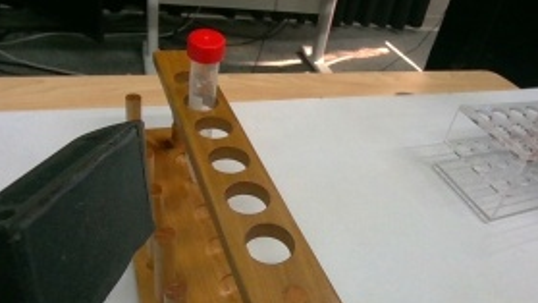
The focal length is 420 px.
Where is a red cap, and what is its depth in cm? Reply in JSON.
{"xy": [205, 39], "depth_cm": 23.8}
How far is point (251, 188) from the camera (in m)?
0.218
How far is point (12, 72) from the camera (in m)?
1.466
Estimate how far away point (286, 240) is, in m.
0.195
